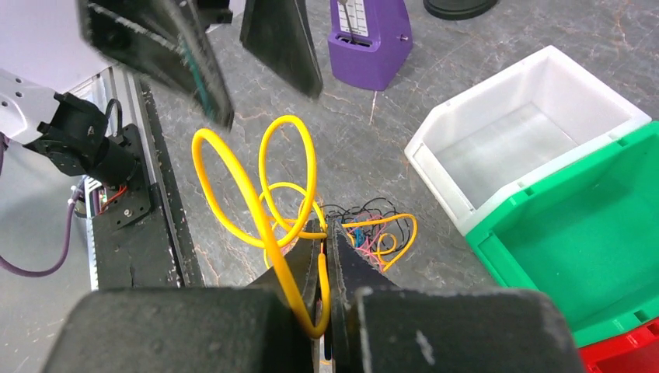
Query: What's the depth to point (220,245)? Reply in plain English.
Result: Somewhere near 44 cm.
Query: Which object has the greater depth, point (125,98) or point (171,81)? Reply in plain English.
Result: Farther: point (125,98)
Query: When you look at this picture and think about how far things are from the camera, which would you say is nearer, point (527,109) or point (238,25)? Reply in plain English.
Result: I'd say point (527,109).
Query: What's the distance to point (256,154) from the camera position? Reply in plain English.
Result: 49 cm.
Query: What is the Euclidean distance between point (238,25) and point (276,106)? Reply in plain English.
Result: Roughly 24 cm.
